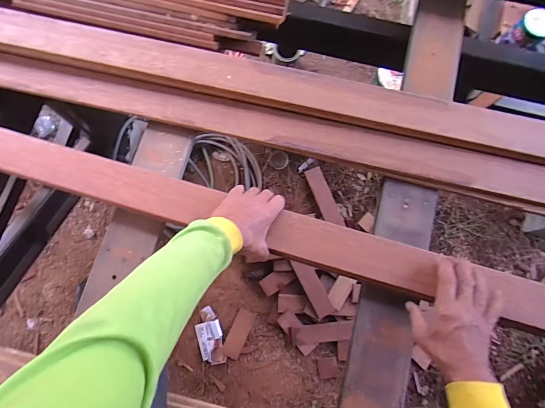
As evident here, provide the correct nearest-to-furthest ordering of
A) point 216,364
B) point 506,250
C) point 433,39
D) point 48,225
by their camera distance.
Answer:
point 433,39 → point 48,225 → point 216,364 → point 506,250

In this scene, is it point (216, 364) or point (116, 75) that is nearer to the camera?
point (116, 75)

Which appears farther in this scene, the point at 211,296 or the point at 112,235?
the point at 211,296

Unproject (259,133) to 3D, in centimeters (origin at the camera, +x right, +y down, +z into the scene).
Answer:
(-2.4, -12.4, 57.8)

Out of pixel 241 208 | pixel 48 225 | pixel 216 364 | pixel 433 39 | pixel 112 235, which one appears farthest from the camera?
pixel 216 364

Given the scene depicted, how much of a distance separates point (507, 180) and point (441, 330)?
0.314m

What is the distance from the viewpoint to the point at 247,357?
1.196 metres

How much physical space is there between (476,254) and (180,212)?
134.0 centimetres

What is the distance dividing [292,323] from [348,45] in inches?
41.56

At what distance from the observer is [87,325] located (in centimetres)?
22.2

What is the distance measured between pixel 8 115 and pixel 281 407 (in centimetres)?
120.3

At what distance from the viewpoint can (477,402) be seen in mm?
389

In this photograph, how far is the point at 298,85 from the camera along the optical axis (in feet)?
1.856

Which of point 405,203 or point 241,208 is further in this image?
point 405,203

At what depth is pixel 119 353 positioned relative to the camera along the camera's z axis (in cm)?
21.9

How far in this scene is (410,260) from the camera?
20.14 inches

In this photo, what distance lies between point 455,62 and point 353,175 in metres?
0.757

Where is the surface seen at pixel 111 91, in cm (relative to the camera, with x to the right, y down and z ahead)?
(-29.0, -20.1, 57.6)

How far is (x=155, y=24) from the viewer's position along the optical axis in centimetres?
59.6

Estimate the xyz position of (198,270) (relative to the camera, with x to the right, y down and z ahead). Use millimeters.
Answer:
(-81, 72, 356)

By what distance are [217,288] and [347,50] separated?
3.382ft

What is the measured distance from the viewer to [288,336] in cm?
121.5

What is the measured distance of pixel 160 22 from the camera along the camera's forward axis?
597mm
